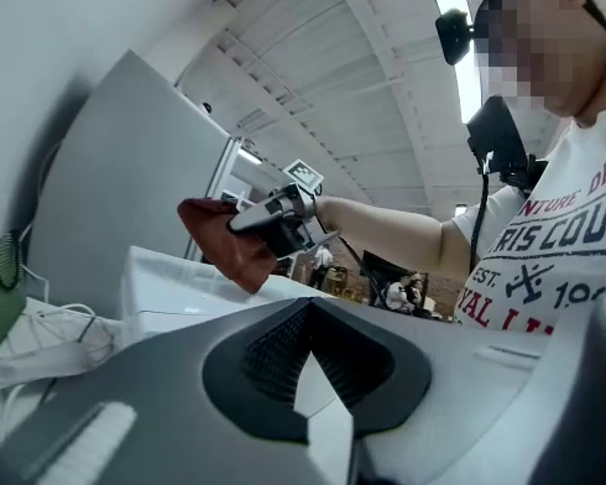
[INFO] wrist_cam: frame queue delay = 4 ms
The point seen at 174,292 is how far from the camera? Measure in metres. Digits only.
0.20
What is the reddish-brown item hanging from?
It is hanging from the gripper at the end of the person's arm.
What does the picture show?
A person in a white printed T-shirt with devices strapped on holds a reddish-brown cloth with a gripper beside a white surface, in a large room with a high white ceiling.
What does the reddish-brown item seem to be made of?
It seems to be made of fabric.
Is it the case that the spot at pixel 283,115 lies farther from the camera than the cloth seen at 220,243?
yes
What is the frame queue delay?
4 ms
